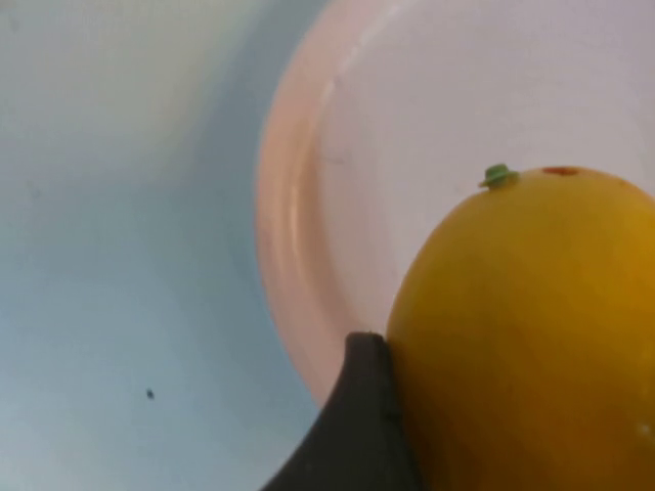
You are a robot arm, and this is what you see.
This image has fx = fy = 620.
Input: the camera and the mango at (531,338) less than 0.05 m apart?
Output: No.
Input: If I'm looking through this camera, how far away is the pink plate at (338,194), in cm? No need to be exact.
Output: Approximately 21 cm.
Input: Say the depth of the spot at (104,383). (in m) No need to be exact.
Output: Approximately 0.23 m.
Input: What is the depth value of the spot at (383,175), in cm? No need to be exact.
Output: Approximately 21 cm.
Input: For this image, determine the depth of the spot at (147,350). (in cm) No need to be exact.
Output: Approximately 23 cm.
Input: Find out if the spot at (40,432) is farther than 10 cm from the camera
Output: Yes.
